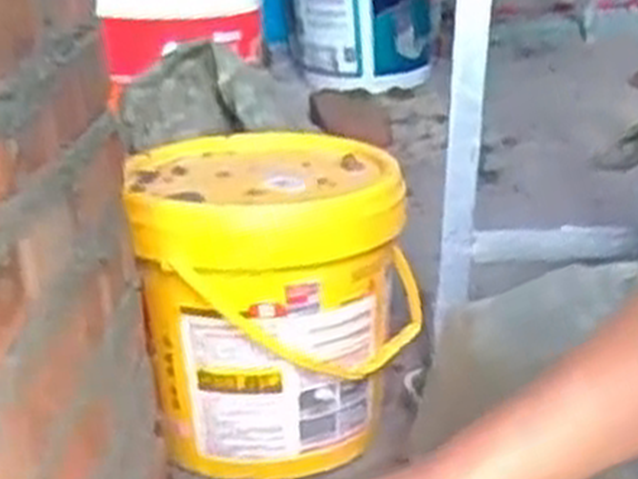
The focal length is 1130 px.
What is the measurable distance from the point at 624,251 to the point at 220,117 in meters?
0.709

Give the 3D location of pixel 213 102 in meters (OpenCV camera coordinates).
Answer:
(-0.139, -0.183, 1.547)

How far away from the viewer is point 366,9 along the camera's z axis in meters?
2.267

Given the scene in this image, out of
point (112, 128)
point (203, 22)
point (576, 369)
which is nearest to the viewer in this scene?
point (576, 369)

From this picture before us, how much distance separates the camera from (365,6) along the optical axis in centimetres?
227.1

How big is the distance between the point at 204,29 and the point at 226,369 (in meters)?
0.767

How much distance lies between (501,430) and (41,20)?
1.040 feet

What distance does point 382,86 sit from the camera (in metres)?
2.268

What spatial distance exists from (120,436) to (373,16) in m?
1.709

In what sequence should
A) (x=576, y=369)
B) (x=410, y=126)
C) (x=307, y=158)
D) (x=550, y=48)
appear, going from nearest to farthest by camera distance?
(x=576, y=369), (x=307, y=158), (x=410, y=126), (x=550, y=48)

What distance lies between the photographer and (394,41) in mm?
2339

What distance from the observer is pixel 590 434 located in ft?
1.613

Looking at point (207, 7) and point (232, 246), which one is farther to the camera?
point (207, 7)

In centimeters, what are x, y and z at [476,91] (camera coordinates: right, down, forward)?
(14.4, -13.5, 103.0)

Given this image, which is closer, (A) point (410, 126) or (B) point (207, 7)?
(B) point (207, 7)

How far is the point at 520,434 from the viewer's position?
1.647 ft

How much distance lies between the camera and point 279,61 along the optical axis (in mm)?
2291

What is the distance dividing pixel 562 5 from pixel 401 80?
0.753m

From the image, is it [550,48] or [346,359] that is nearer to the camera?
[346,359]

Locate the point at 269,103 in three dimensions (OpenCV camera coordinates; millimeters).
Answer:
(-64, -182, 1548)

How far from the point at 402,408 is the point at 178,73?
2.116ft

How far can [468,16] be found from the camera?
1.020m

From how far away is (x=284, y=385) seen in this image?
0.940 m
